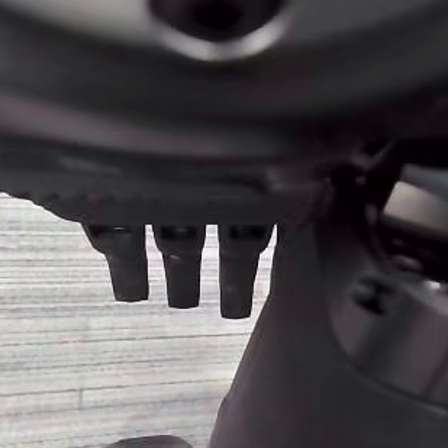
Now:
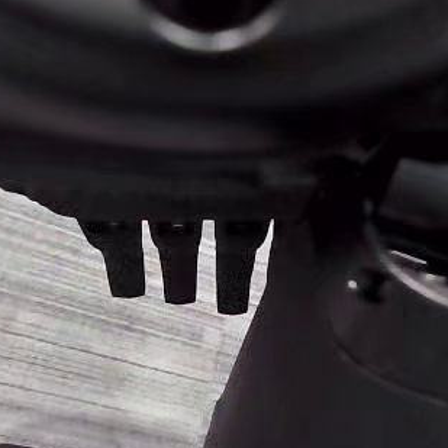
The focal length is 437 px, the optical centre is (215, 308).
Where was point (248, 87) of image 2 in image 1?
on the gripper
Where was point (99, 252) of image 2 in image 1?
on the gripper
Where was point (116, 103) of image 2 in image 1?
on the gripper
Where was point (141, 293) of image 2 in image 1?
on the gripper
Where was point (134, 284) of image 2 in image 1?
on the gripper
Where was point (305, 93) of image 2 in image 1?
on the gripper
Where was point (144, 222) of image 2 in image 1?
on the gripper
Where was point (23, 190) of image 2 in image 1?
on the gripper
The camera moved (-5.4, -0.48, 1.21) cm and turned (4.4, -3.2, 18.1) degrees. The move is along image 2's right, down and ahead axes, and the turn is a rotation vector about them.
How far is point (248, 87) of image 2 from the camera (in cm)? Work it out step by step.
Match in image 1: it moves with the camera, so can't triangulate
Depth by eye ≈ 4.5 cm
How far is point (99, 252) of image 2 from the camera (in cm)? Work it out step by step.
Match in image 1: it moves with the camera, so can't triangulate
Depth by eye ≈ 6.1 cm
